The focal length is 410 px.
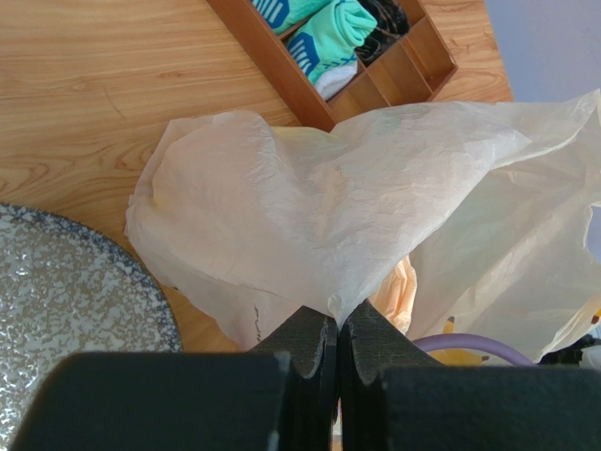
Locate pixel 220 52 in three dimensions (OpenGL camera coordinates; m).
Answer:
(-0.082, 0.180, -0.435)

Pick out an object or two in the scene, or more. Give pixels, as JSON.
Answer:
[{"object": "plastic bag", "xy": [330, 216]}]

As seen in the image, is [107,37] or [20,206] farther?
[107,37]

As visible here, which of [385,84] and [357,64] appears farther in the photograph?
[385,84]

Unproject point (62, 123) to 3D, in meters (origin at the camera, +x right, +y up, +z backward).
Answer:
(-0.194, 0.083, -0.353)

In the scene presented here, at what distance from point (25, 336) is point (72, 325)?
2.9cm

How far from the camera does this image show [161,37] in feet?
1.326

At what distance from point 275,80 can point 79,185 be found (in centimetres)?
22.3

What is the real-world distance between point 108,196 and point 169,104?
4.18 inches

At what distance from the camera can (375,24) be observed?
43.2 cm

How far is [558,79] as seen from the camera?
71.0 centimetres

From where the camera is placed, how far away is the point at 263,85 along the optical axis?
457mm

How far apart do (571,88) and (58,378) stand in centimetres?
88.2

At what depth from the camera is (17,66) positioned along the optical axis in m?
0.342

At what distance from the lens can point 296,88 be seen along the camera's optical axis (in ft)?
1.451

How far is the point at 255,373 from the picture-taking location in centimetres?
3.3

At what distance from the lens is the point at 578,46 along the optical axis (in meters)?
0.671

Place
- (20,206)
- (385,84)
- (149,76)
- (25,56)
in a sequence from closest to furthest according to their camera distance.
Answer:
(20,206) < (25,56) < (149,76) < (385,84)
